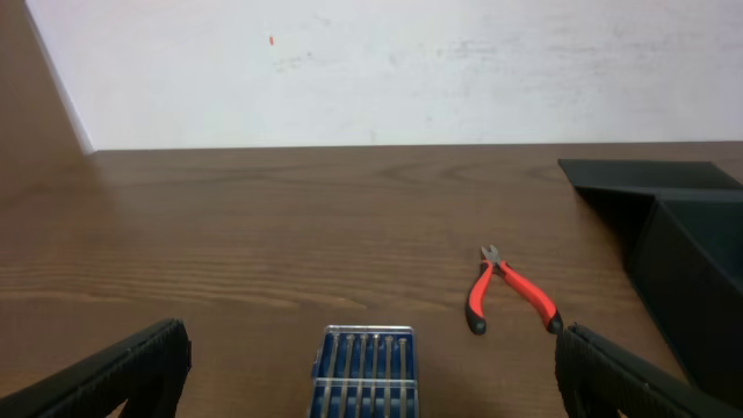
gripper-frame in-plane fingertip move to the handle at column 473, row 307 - 0.080 meters to the right / 0.132 meters down
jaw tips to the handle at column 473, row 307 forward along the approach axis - 0.168 meters
